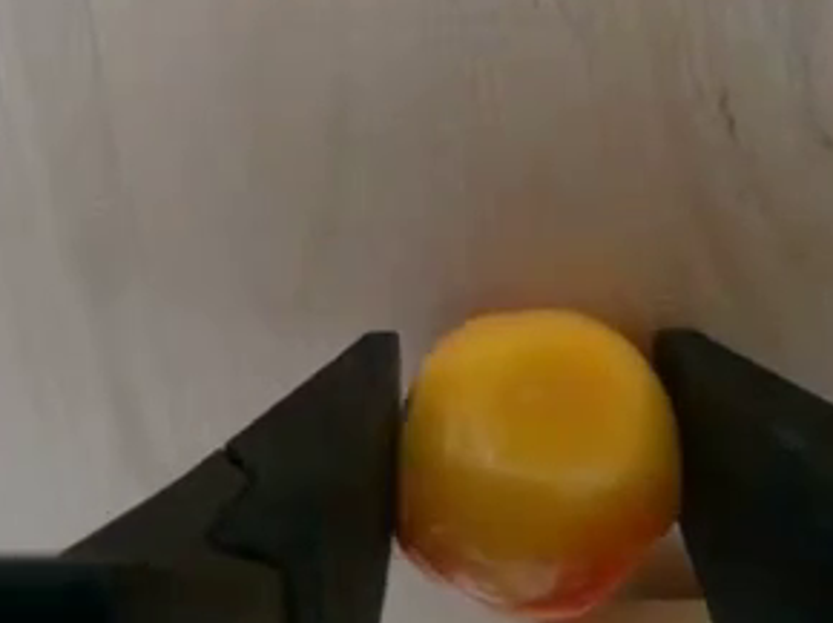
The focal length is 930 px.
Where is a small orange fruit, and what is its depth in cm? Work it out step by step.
Location: (538, 460)
Edge pixels: (538, 308), (538, 621)
Size in pixels = 621 - 308 = 313 px
True size: about 3.0 cm
Depth = focal length * true size / size in pixels = 930 * 3.0 / 313 = 8.9 cm
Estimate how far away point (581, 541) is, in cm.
8.5
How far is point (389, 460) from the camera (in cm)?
8.9
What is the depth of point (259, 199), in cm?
11.4
